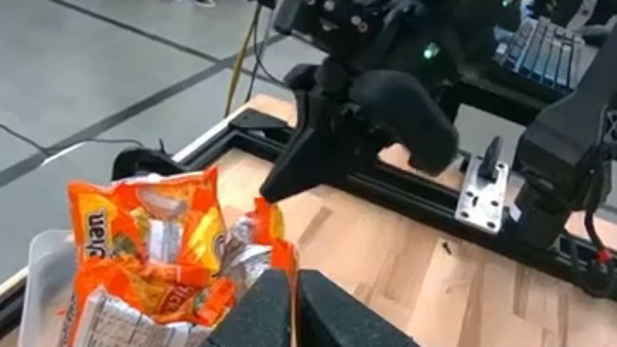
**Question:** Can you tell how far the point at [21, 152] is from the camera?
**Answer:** About 2.020 metres.

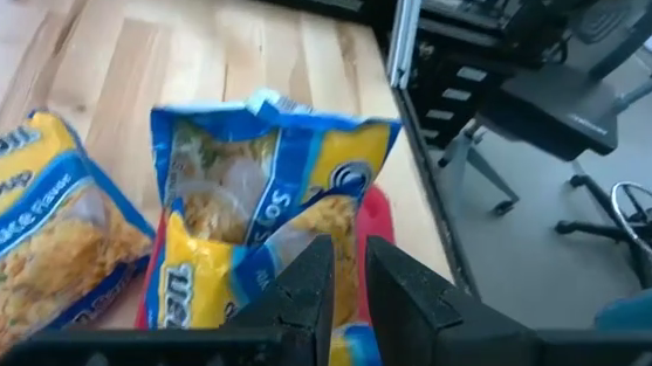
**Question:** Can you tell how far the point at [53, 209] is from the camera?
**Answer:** About 0.192 metres.

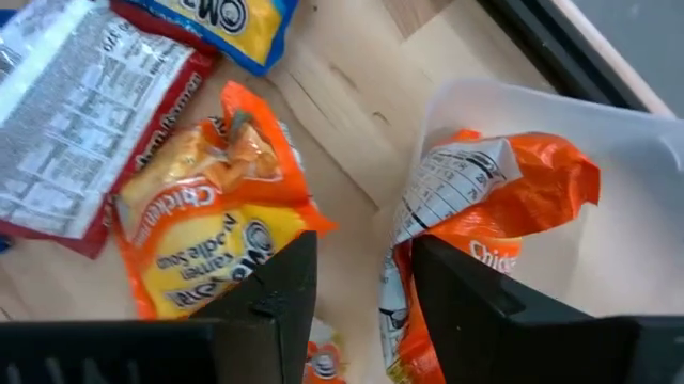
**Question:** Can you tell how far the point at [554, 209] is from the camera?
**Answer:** About 0.100 metres.

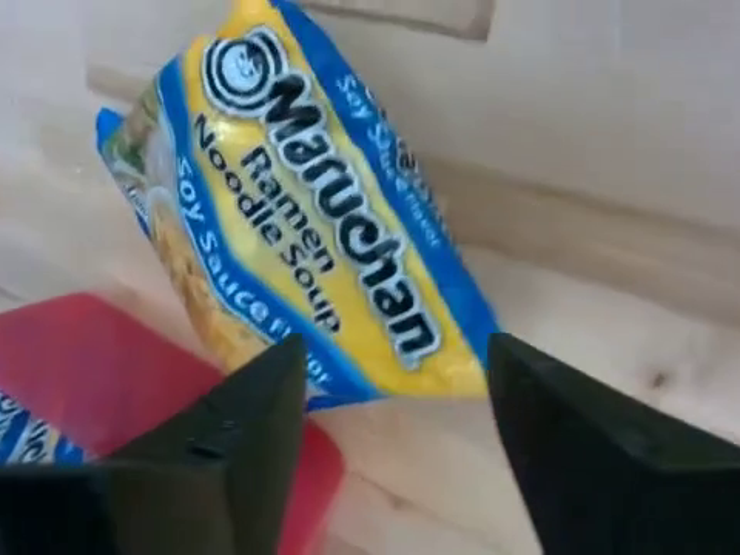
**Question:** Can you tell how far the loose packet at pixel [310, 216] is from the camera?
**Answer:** About 0.132 metres.

